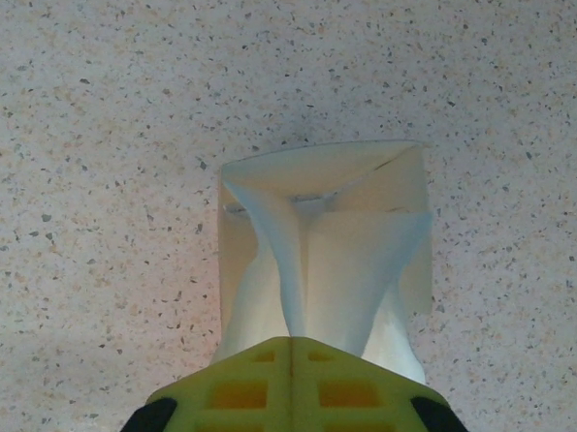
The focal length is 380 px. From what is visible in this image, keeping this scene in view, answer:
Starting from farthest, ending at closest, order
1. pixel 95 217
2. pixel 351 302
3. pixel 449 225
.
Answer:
1. pixel 449 225
2. pixel 95 217
3. pixel 351 302

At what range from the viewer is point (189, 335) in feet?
0.610

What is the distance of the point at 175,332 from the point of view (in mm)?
185

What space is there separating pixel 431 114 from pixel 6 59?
222 mm

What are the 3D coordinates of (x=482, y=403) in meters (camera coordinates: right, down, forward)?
(0.108, 0.104, 0.209)

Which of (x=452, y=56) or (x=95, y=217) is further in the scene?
(x=452, y=56)

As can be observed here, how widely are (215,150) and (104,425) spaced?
142mm

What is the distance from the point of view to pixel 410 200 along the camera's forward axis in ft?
0.689

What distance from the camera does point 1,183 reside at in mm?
177

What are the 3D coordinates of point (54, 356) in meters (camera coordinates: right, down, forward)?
(-0.109, 0.066, 0.175)

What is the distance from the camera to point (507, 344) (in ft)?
0.703

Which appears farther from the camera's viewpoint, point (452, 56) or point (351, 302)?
point (452, 56)

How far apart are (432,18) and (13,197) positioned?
244 millimetres

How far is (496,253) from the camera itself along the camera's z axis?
218mm

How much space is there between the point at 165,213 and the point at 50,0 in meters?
0.121

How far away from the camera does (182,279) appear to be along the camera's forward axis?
0.187 meters

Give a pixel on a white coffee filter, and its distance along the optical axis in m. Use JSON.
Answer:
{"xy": [314, 261], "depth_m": 0.180}

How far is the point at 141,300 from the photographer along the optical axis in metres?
0.183
